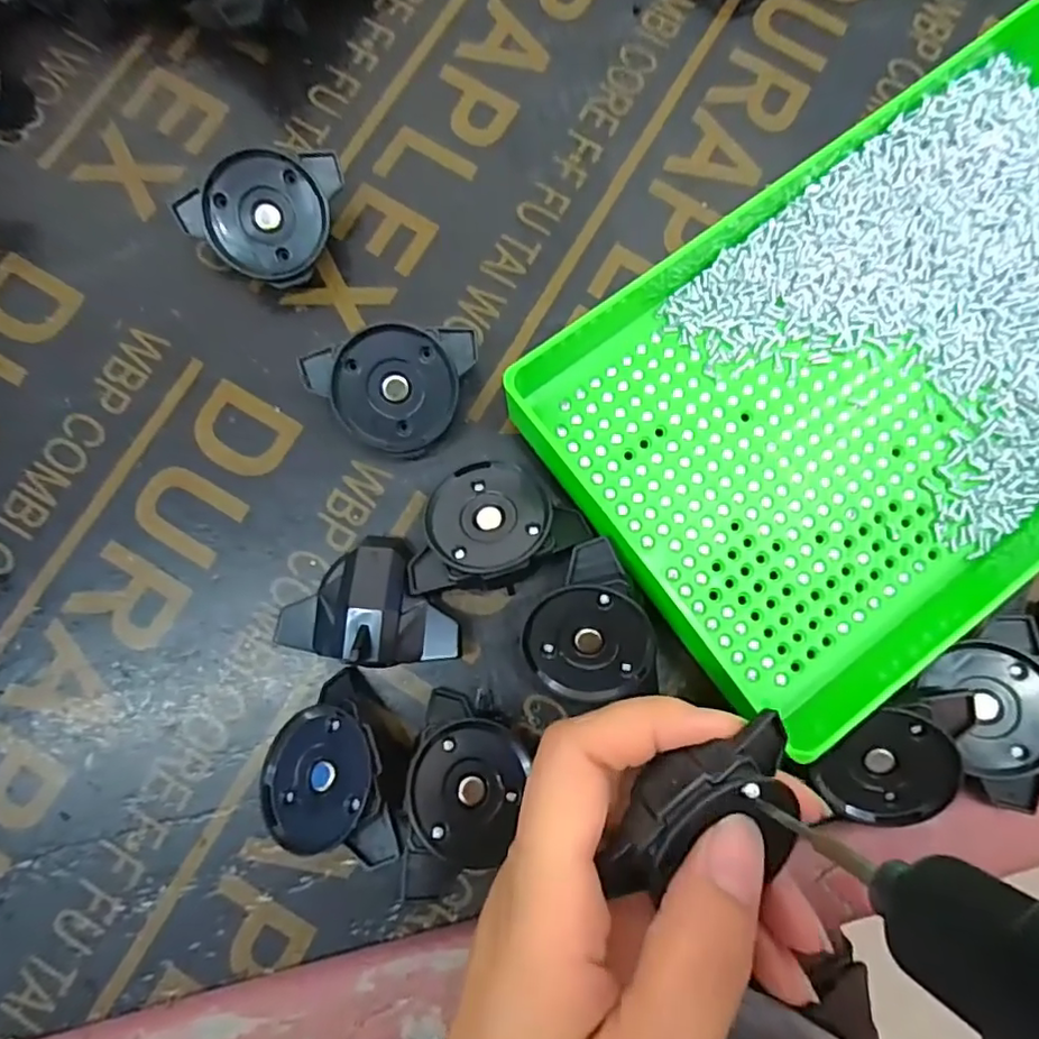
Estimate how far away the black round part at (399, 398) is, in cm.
22.6
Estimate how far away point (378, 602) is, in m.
0.21
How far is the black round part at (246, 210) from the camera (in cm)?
23.4
